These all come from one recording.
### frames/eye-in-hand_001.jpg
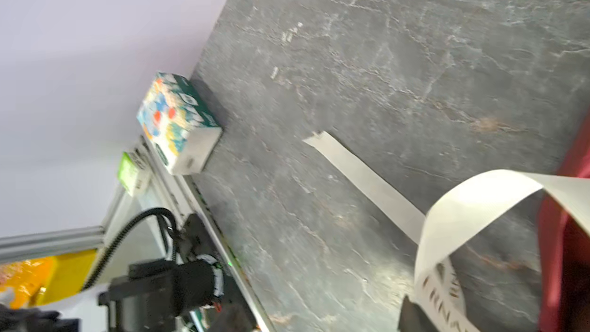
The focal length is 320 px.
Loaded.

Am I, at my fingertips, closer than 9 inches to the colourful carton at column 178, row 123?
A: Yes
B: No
B
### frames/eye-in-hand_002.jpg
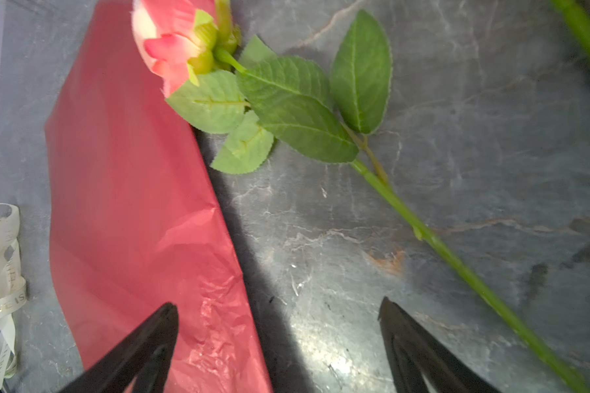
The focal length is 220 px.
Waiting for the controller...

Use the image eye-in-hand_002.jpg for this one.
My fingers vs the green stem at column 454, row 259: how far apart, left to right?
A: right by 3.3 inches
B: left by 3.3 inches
A
